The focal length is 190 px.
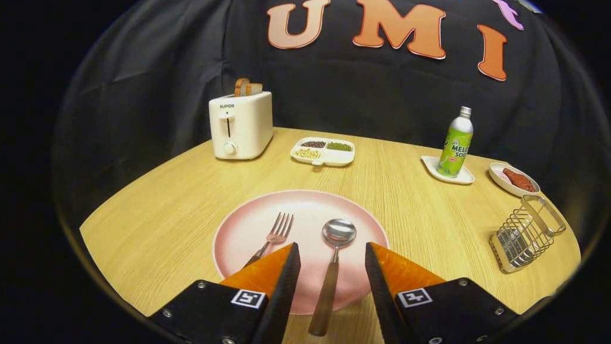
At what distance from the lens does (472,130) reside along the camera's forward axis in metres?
0.306

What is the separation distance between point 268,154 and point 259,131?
7.9cm

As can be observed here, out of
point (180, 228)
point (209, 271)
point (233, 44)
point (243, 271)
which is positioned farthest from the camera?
point (233, 44)

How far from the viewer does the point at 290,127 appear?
2.825 ft

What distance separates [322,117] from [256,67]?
1.400ft

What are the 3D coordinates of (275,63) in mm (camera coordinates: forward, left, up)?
(720, 149, 541)

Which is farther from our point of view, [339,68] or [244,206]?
[339,68]

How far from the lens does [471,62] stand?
16.12 inches

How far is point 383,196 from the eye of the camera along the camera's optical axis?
0.335 metres

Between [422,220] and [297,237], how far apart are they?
0.199m

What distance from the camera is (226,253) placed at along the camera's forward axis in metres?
0.200

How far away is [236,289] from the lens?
0.242 feet

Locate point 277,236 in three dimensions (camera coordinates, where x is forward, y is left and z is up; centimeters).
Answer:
(23.9, 3.9, -9.6)

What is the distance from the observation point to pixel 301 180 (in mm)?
388

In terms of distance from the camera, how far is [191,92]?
768mm

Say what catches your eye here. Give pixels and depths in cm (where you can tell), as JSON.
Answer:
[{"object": "round pink plate", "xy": [246, 230], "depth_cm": 24.5}, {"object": "wire cutlery holder", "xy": [526, 234]}, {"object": "cream toaster", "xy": [240, 124], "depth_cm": 41.1}]

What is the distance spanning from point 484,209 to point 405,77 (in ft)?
1.908

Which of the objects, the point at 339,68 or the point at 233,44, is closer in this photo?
the point at 339,68
